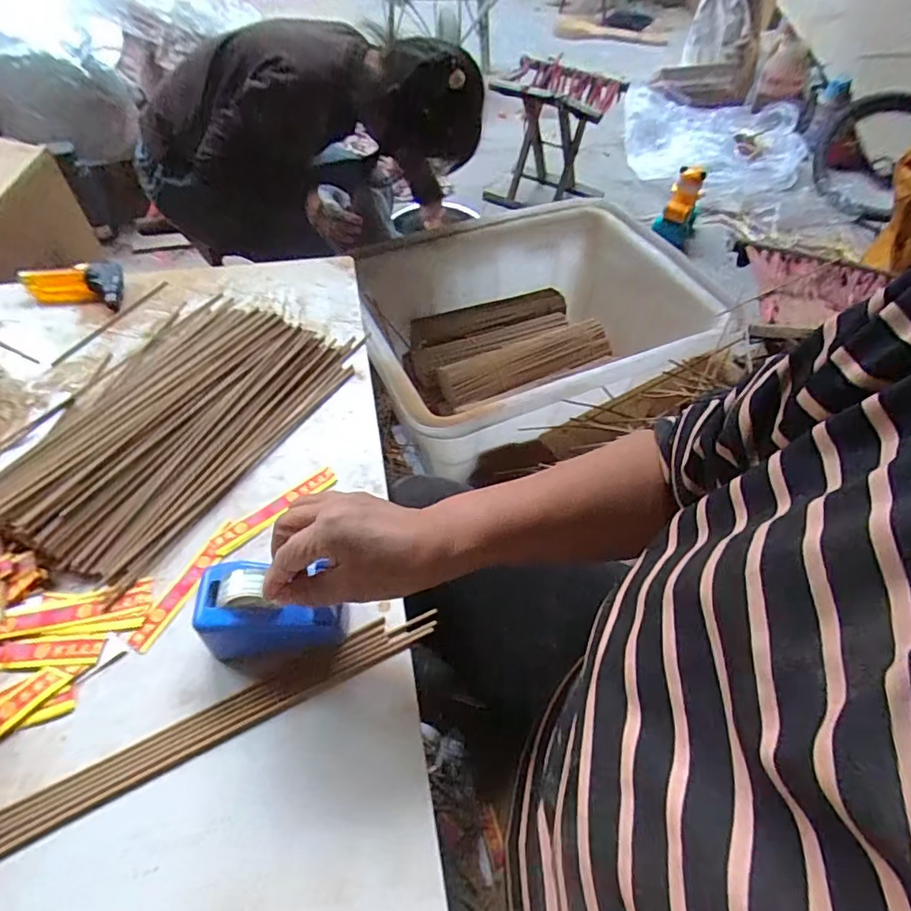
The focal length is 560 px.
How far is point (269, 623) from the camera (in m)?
0.376
